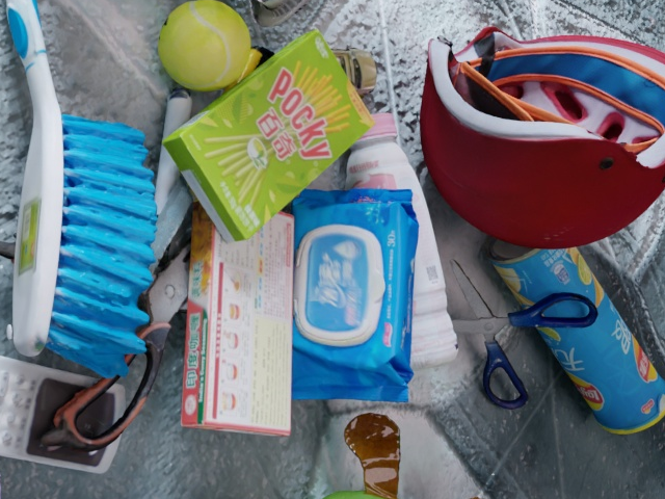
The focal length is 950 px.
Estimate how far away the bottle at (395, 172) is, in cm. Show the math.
Endpoints: (366, 132), (450, 361)
Real size: about 19.0 cm
Size in the image = sqrt((450 - 366)^2 + (361 - 132)^2) = 244 px
Distance from the camera = focal length * real size / size in the image = 950 * 19.0 / 244 = 74.0 cm
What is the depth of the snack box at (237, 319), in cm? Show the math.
Endpoints: (278, 213), (264, 435)
Real size: about 15.3 cm
Size in the image = sqrt((278 - 264)^2 + (435 - 213)^2) = 222 px
Distance from the camera = focal length * real size / size in the image = 950 * 15.3 / 222 = 65.5 cm
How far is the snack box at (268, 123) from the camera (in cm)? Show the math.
Endpoints: (194, 197), (349, 78)
Real size: about 13.7 cm
Size in the image = sqrt((349 - 194)^2 + (197 - 78)^2) = 195 px
Distance from the camera = focal length * real size / size in the image = 950 * 13.7 / 195 = 66.7 cm
